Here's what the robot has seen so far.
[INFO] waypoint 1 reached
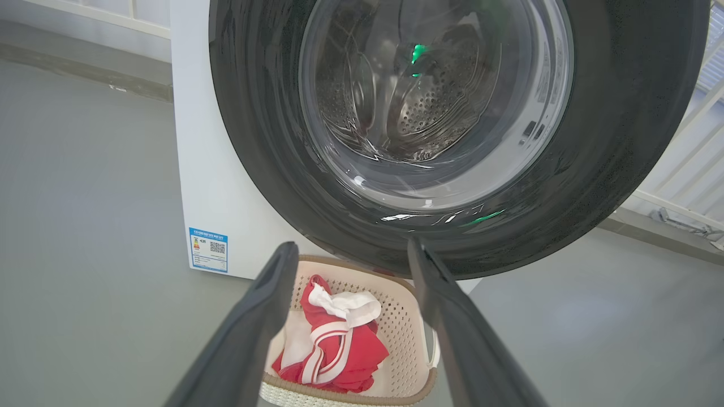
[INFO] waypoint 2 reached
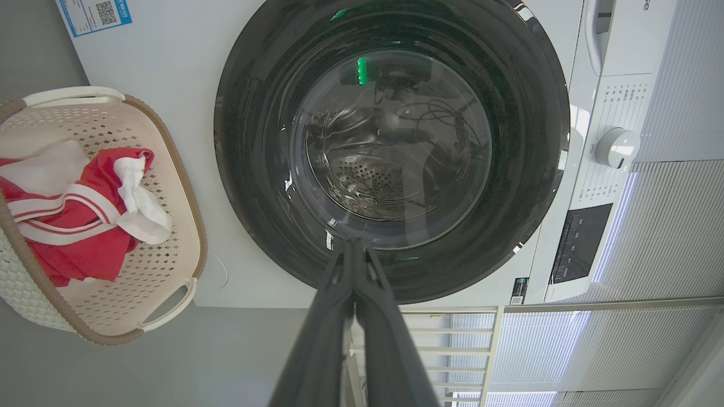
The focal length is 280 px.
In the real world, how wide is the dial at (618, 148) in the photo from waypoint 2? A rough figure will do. 5 cm wide.
